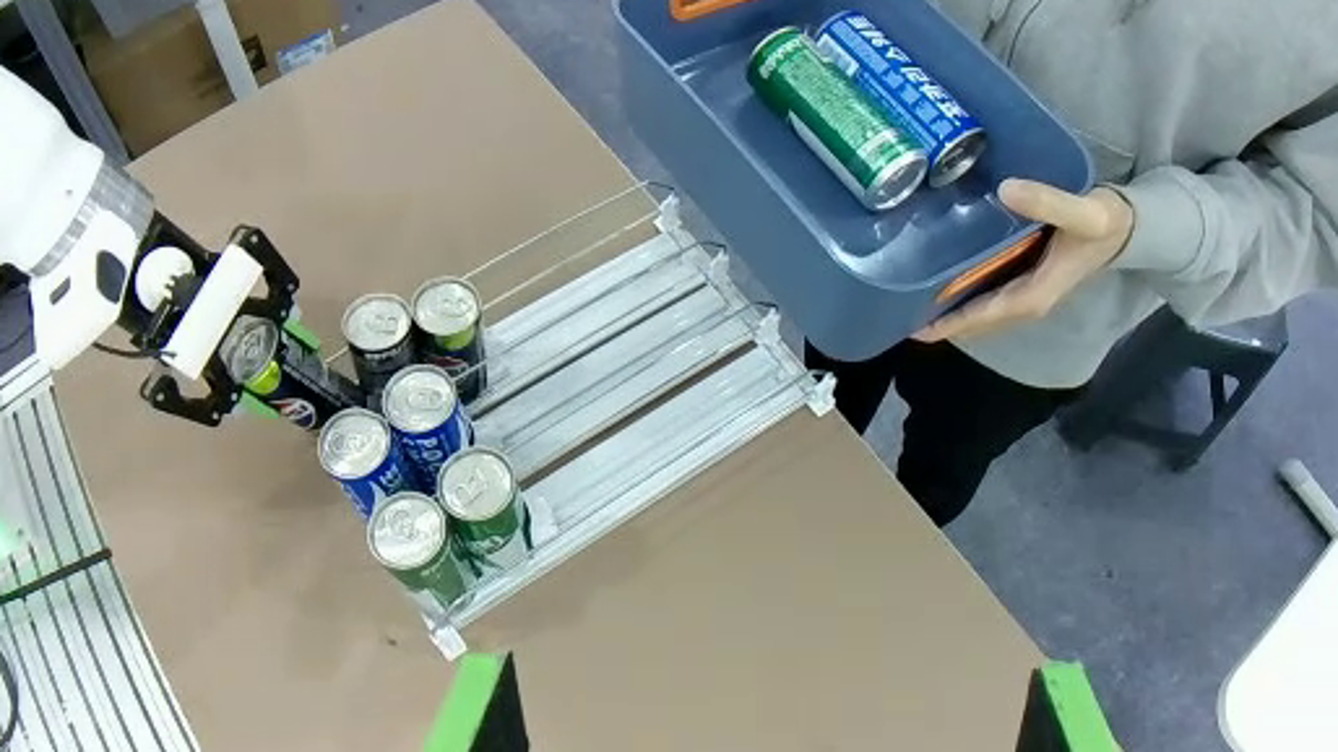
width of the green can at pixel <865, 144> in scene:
45 mm
